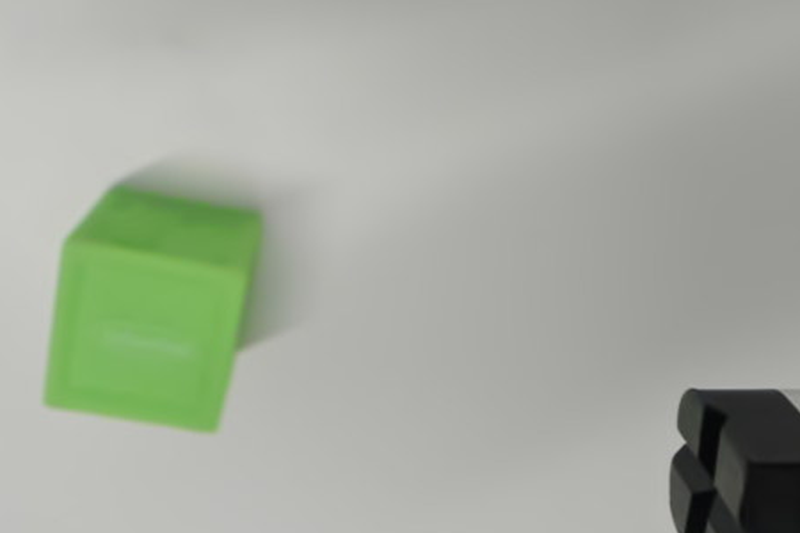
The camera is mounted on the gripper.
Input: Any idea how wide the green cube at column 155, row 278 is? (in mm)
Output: 54
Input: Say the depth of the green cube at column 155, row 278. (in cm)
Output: 26.6
